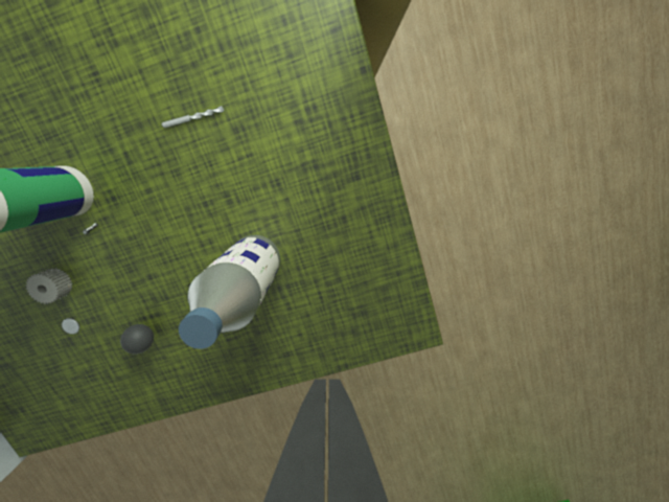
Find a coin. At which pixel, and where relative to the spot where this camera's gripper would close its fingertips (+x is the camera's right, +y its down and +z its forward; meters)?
(70,325), offset (-0.375, 0.054, 0.344)

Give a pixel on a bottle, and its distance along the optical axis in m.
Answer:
(229, 291), 0.290 m

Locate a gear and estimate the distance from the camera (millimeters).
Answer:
(48, 286), 429 millimeters

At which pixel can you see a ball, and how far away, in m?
[137, 339], 0.437 m

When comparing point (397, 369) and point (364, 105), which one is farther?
point (397, 369)

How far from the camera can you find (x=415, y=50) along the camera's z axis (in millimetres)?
1056

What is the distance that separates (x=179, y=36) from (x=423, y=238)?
1021 mm

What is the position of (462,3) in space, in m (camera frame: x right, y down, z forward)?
(0.398, -0.768, 1.019)

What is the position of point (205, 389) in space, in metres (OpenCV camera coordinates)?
(-0.197, 0.211, 0.500)

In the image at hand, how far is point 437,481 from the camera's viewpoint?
5.124 feet

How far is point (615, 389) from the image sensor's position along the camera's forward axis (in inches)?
55.35

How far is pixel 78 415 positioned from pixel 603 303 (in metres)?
1.661

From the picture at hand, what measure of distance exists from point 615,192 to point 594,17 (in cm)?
57.7

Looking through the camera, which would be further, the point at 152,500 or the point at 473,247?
the point at 152,500

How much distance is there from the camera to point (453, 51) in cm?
105.6

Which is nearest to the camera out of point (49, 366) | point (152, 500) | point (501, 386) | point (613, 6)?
point (49, 366)

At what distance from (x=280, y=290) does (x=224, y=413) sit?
1.286 meters

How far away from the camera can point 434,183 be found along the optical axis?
1.173 meters

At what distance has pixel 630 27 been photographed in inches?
40.60

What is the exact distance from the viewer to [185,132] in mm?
396

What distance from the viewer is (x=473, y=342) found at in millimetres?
1350
